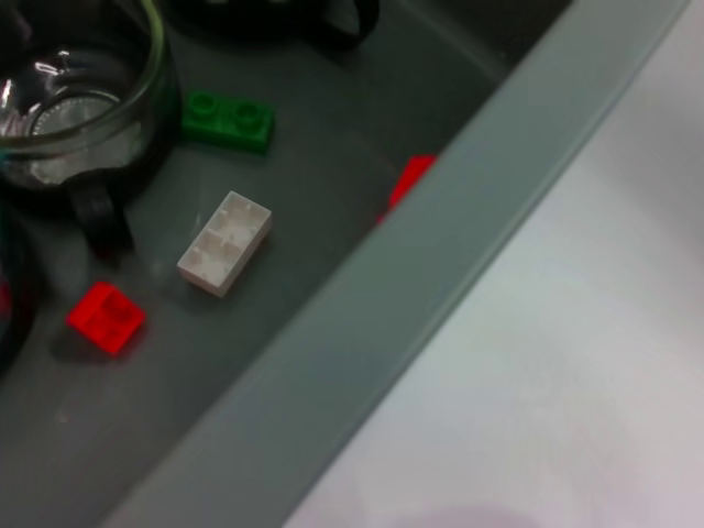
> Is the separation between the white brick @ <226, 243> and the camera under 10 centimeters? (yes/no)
No.
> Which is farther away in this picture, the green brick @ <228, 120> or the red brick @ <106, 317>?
The green brick.
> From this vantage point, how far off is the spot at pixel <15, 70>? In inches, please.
Around 9.2 inches.
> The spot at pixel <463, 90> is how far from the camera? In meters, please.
Around 0.264 meters.
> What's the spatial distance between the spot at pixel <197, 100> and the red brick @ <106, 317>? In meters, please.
Around 0.086 meters.
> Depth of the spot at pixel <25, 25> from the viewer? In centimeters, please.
Around 22.8 centimeters.
